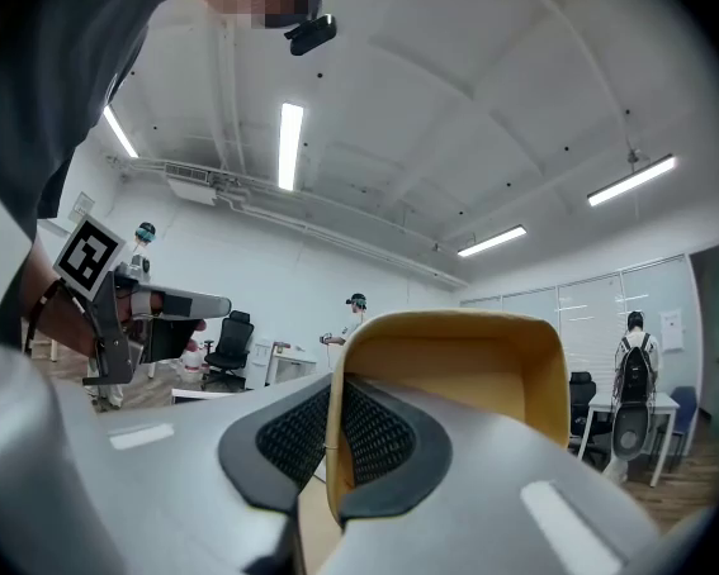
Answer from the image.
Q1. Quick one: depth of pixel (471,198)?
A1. Estimated at 324.6 centimeters.

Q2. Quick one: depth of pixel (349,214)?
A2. Estimated at 412.8 centimeters.

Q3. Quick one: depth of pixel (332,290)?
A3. Estimated at 380.8 centimeters.

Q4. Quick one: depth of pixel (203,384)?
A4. Estimated at 212.9 centimeters.

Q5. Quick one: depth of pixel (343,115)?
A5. Estimated at 217.3 centimeters.

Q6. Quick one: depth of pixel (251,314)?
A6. Estimated at 310.6 centimeters.

